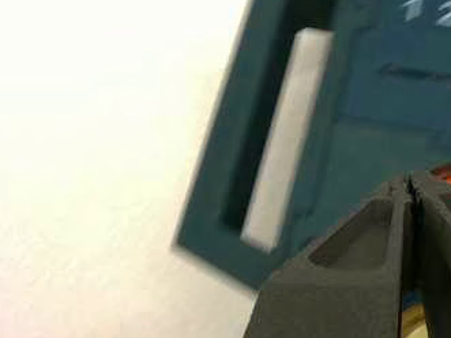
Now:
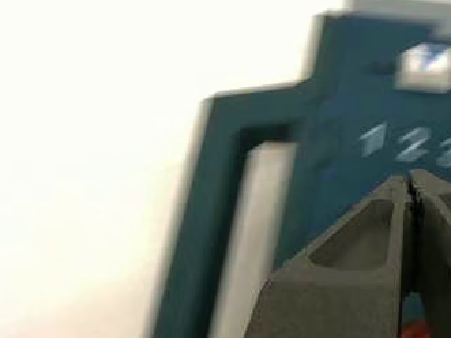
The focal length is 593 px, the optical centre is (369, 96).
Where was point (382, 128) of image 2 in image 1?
[420, 0]
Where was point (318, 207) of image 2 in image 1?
[359, 66]
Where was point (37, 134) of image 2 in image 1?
[91, 43]
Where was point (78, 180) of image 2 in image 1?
[127, 84]
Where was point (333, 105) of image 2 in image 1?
out of view
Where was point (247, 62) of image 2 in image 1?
out of view
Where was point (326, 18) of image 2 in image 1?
out of view
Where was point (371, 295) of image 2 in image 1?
on the gripper
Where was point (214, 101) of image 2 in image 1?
out of view
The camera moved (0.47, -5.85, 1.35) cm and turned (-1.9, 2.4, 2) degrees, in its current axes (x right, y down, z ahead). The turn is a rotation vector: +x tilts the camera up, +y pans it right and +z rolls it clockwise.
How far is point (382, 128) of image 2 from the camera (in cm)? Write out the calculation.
In image 1: (420, 0)
Lens distortion: small
Corrected for the turn = (420, 0) rotated by (1.9, -2.4, -2) degrees = (392, -21)
Shift in y = -21 - 128 = -149 px
Pixels from centre = -21 - 96 = -117 px
Depth = (focal length * move down - pixels from centre * move ahead) / shift = (593 * (-5.85) - (-117) * 1.35) / (-149) = (-3469.05 - (-157.95)) / (-149) = -3311.1 / (-149) = 22.2 cm
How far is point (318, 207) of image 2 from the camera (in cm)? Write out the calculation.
In image 1: (359, 66)
Lens distortion: small
Corrected for the turn = (359, 66) rotated by (1.9, -2.4, -2) degrees = (333, 47)
Shift in y = 47 - 207 = -160 px
Pixels from centre = 47 - 96 = -49 px
Depth = (focal length * move down - pixels from centre * move ahead) / shift = (593 * (-5.85) - (-49) * 1.35) / (-160) = (-3469.05 - (-66.15)) / (-160) = -3402.9 / (-160) = 21.3 cm
